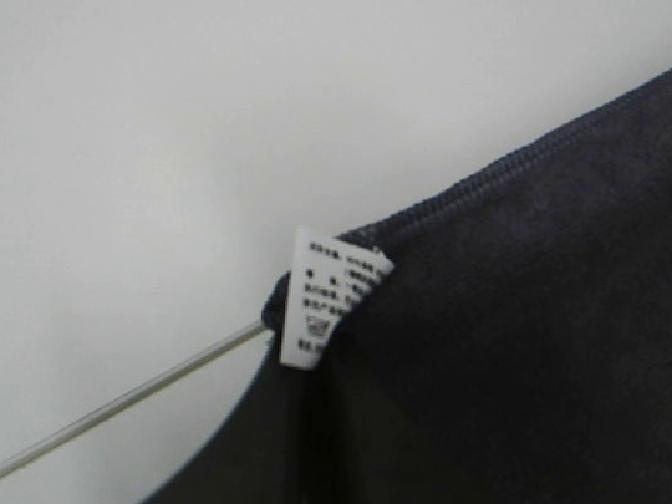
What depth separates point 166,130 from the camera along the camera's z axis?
0.830ft

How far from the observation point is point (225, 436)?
0.08 meters

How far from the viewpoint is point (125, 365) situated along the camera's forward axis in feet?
0.68

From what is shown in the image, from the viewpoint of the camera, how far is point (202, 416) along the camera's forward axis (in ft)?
0.64

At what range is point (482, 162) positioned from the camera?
0.731 feet

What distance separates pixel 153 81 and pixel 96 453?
15.7cm

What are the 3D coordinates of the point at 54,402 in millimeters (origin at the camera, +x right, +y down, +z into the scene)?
(-93, 50, 204)

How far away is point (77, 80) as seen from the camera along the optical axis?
10.82 inches

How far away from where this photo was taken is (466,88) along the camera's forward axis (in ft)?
0.79

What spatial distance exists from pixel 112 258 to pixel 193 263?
0.03 m

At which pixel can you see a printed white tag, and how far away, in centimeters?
(324, 296), 11.5 centimeters

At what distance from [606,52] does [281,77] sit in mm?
128

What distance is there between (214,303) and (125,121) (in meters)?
0.10

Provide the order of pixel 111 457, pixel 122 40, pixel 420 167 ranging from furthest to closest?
pixel 122 40
pixel 420 167
pixel 111 457

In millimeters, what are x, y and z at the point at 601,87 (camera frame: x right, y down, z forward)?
(98, -61, 230)

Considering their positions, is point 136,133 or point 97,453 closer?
point 97,453

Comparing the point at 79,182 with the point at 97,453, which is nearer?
the point at 97,453

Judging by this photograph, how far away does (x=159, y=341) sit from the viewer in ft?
0.69
